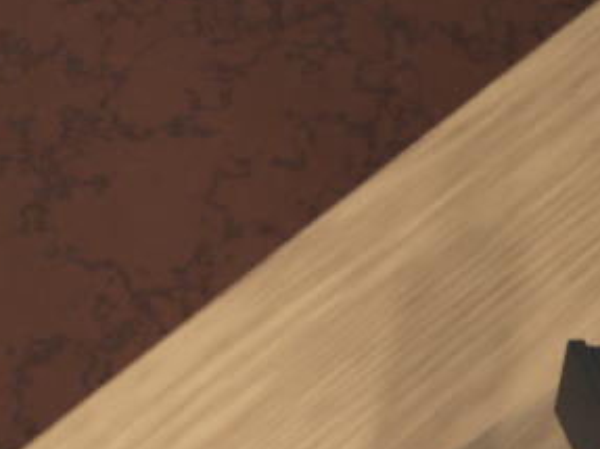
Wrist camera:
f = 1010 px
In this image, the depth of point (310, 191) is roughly 1.39 m.
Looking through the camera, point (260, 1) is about 1.45 m away.
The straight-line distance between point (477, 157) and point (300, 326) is 0.13 m.
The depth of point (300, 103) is 1.42 m.
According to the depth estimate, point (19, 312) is 1.31 m from the camera.
